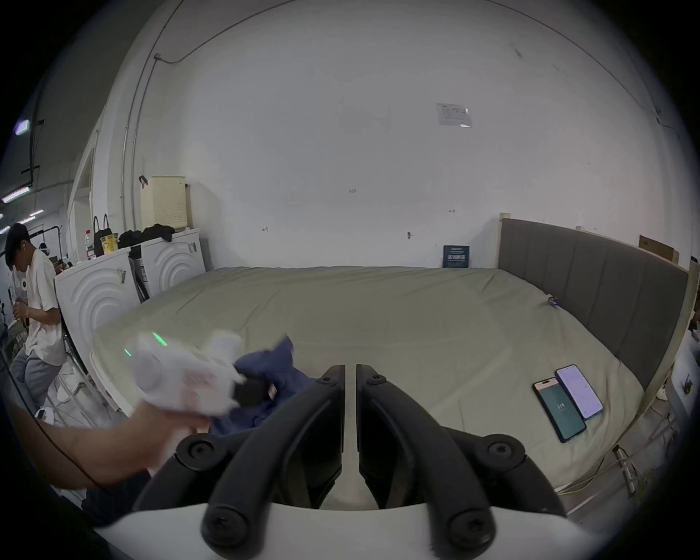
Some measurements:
* **point [232, 300] depth (millimeters):** 794
* **point [372, 195] depth (millimeters):** 1180
* **point [426, 305] depth (millimeters):** 677
* **point [411, 412] depth (millimeters):** 63
* **point [384, 225] depth (millimeters):** 1225
